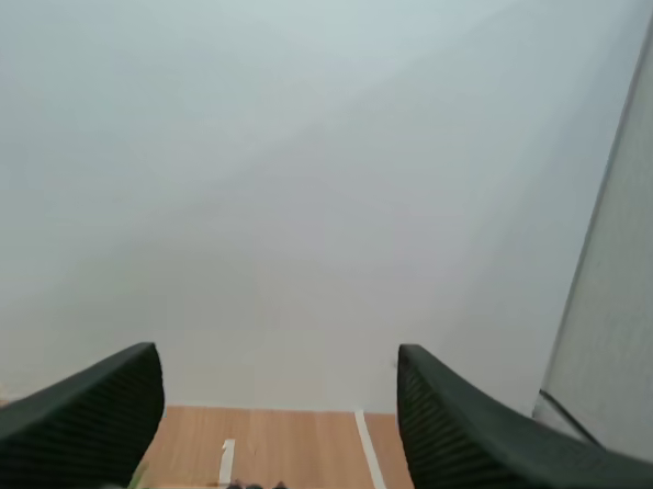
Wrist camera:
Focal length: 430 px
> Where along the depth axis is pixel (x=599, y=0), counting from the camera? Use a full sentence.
The depth of pixel (x=599, y=0) is 18 in.
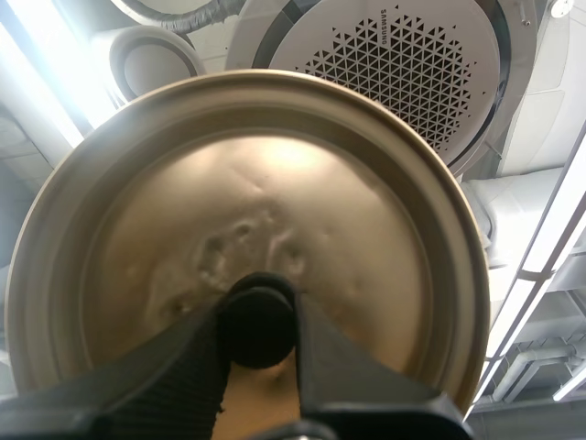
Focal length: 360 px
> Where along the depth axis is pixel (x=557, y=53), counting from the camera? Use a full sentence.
The depth of pixel (x=557, y=53) is 61 in.
